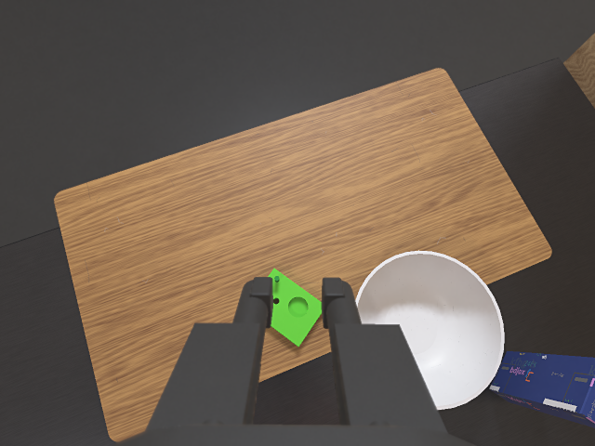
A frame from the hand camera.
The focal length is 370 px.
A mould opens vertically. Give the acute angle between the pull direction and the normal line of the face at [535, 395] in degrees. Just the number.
89
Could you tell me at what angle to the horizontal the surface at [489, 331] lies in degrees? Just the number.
71
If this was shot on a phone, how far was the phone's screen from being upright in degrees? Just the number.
73
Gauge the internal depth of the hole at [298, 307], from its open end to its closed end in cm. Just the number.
0.5
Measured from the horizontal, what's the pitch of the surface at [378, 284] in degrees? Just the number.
53
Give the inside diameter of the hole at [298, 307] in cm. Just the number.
2.1
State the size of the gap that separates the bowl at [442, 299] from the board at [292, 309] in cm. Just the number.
3.4
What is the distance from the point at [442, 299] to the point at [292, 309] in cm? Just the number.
15.6
